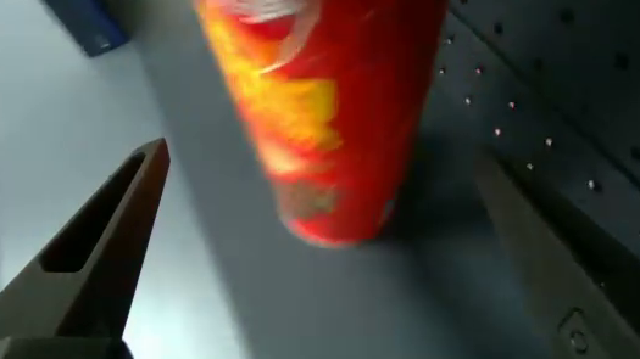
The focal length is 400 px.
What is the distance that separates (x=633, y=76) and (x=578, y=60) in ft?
0.071

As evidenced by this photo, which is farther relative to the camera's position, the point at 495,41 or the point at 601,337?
the point at 495,41

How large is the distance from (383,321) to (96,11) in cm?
28.5

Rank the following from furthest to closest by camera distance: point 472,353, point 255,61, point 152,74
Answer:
point 152,74, point 472,353, point 255,61

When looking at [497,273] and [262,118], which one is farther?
[497,273]

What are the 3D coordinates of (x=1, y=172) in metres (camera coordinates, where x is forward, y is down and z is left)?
(0.280, -0.005, 0.234)

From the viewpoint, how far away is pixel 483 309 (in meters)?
0.199

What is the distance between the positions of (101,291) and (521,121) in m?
0.196

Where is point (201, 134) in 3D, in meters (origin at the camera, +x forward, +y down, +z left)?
(0.277, -0.032, 0.083)

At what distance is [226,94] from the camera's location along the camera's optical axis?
29.2 centimetres

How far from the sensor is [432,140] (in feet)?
0.790

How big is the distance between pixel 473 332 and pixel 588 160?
0.092 m

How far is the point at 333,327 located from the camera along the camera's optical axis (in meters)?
0.203

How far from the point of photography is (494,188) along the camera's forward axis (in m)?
0.111

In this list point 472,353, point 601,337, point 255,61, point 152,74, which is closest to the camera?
point 601,337

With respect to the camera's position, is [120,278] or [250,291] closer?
[120,278]

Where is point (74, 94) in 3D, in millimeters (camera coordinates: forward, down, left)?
(309, -69, 197)

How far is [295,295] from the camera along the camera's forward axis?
0.700 ft

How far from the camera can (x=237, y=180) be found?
25.6 centimetres

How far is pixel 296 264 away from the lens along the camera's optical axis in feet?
0.728

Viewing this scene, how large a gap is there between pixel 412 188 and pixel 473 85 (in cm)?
6.5

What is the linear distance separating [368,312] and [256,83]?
13.8 centimetres

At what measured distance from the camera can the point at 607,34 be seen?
14.7 centimetres
